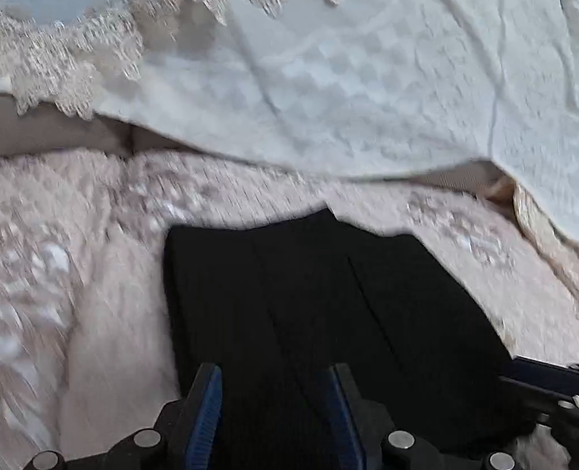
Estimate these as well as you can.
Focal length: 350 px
From this vantage point, how far off is the point at (253, 63) (inches)?
=> 13.6 inches
depth of the point at (395, 431)
Report lengths in inches.
=> 2.9 inches
quick q: the point at (256, 205) farther from cam than the point at (344, 175)?
=> No
How far is the point at (414, 394) to the point at (157, 435) (inches)?
=> 5.6 inches
Tell me the distance from the viewpoint to the point at (119, 15). Report lengths in inches.
=> 11.6 inches
Now determine: the point at (414, 394) or the point at (157, 435), which is farther from the camera?
=> The point at (414, 394)
Judging from the image, how far is the point at (256, 205) from the point at (344, 175) (inches)?
=> 5.3 inches
